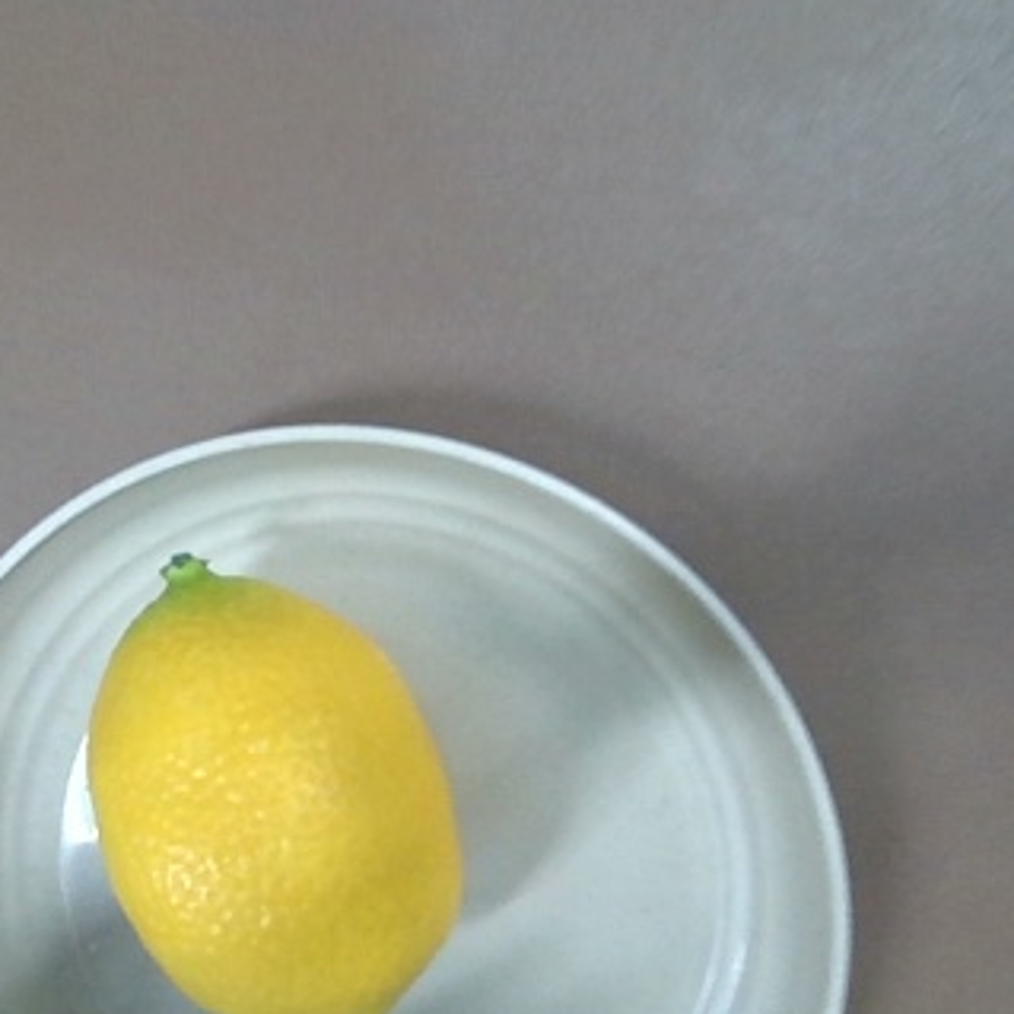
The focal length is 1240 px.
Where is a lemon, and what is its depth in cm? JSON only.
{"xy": [278, 799], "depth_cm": 20.7}
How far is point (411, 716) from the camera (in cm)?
22.7
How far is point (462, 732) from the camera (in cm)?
25.2
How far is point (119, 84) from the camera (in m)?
0.254
